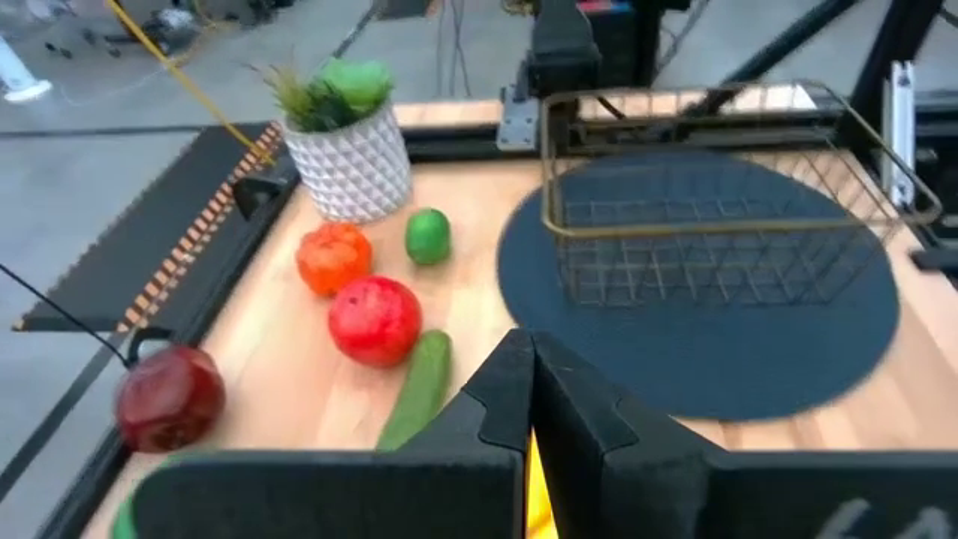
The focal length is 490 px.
The lime seen at (427, 225) — depth?
A: 88 cm
B: 51 cm
Answer:
B
Jaw opening for the lime seen at (427, 225)?
A: 9 cm
B: 5 cm
Answer:
B
How far away does the dark maroon apple sit from the point where this was shot?
A: 57 cm
B: 88 cm
C: 37 cm
Answer:
C
